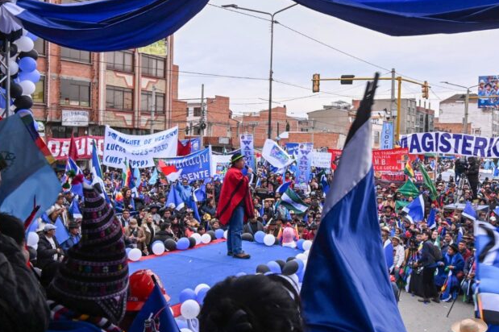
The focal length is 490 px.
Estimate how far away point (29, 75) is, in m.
7.012
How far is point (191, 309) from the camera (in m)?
5.531
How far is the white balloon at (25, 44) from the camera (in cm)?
662.5
